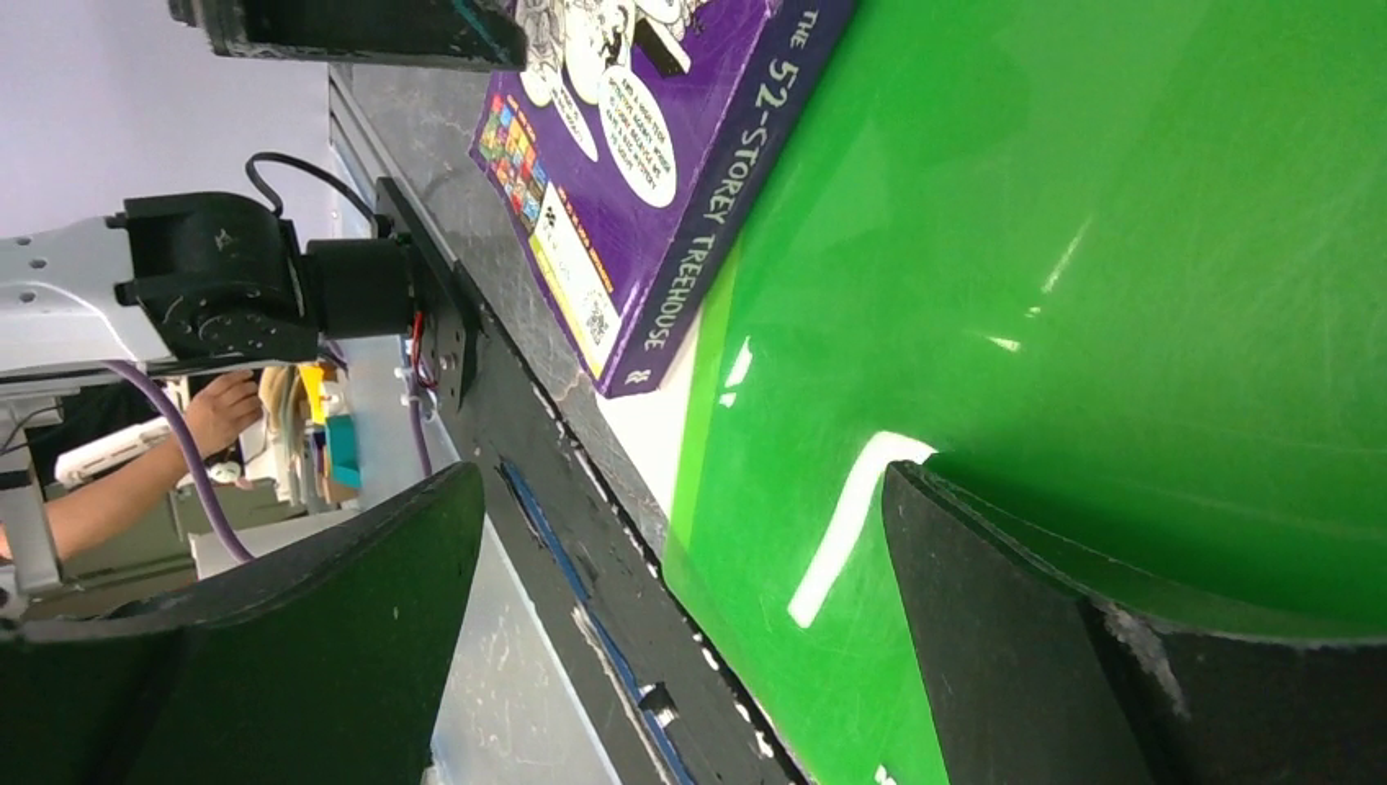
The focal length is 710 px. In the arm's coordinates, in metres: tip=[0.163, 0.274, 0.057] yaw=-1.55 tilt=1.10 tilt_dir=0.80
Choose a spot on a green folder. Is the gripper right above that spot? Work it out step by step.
Green folder: pixel (1062, 246)
Spot straight below the gripper: (819, 443)
Error right in the picture ≈ 0.057 m
Error up in the picture ≈ 0.047 m
Picture right, in the arm's axes = (cos(yaw), sin(yaw)) = (cos(-1.55), sin(-1.55)) = (0.021, -1.000)
Picture up, in the arm's axes = (-sin(yaw), cos(yaw)) = (1.000, 0.021)
Move = error right * picture right + error up * picture up = 0.057 * (0.021, -1.000) + 0.047 * (1.000, 0.021) = (0.048, -0.056) m
Goal = tip + move = (0.163, 0.274) + (0.048, -0.056) = (0.211, 0.218) m
Length of the move = sqrt(0.048^2 + (-0.056)^2) = 0.074 m
Lined up (within 0.02 m)? 0.074 >= 0.02, so no
